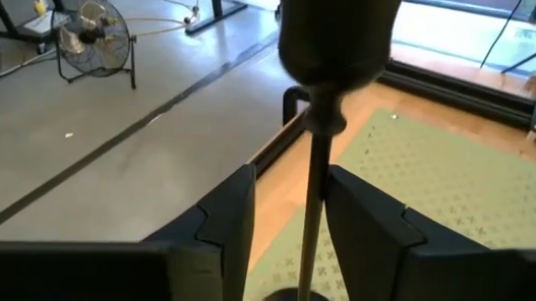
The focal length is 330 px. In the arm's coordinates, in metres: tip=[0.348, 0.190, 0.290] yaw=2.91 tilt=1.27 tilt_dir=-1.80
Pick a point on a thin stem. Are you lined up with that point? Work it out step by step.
Thin stem: at (314, 200)
Where the gripper would land if lowered vertically: (288, 178)
Gap right in the image ≈ 0.008 m
Gap up in the image ≈ -0.008 m
Image right, in the arm's axes = (cos(yaw), sin(yaw)) = (cos(2.91), sin(2.91)) = (-0.973, 0.230)
Image up, in the arm's axes = (-sin(yaw), cos(yaw)) = (-0.230, -0.973)
Move = gap right * image right + gap up * image up = 0.008 * (-0.973, 0.230) + (-0.008) * (-0.230, -0.973) = (-0.006, 0.010) m
New position = tip + move = (0.348, 0.190) + (-0.006, 0.010) = (0.342, 0.200) m
Length of the move = sqrt((-0.006)^2 + 0.010^2) = 0.012 m
Lined up (within 0.02 m)? 0.012 < 0.02, so yes
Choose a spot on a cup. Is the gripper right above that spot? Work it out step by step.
Cup: at (338, 5)
Where the gripper would land if lowered vertically: (288, 178)
Gap right in the image ≈ 0.007 m
Gap up in the image ≈ -0.010 m, ignoring height (the point only appears above the landing spot because of the viewpoint)
Image right, in the arm's axes = (cos(yaw), sin(yaw)) = (cos(2.91), sin(2.91)) = (-0.973, 0.230)
Image up, in the arm's axes = (-sin(yaw), cos(yaw)) = (-0.230, -0.973)
Move = gap right * image right + gap up * image up = 0.007 * (-0.973, 0.230) + (-0.010) * (-0.230, -0.973) = (-0.005, 0.011) m
New position = tip + move = (0.348, 0.190) + (-0.005, 0.011) = (0.343, 0.201) m
Length of the move = sqrt((-0.005)^2 + 0.011^2) = 0.012 m
Lined up (within 0.02 m)? 0.012 < 0.02, so yes
